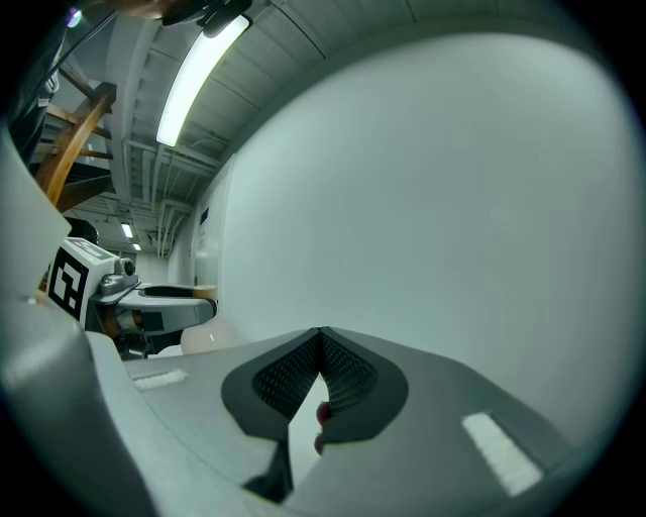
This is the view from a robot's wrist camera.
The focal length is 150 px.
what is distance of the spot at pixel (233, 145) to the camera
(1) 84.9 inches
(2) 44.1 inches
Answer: 2
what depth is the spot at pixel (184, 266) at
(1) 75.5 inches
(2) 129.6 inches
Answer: 1
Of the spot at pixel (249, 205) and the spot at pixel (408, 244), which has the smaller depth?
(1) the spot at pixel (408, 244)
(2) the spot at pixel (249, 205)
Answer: 1
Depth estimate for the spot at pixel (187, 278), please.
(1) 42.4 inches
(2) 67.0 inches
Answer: 2
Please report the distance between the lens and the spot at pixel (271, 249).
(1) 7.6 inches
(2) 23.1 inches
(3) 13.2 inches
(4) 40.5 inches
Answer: 2
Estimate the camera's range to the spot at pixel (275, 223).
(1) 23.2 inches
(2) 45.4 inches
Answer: 1
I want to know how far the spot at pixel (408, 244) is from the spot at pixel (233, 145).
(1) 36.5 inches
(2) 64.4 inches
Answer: 2
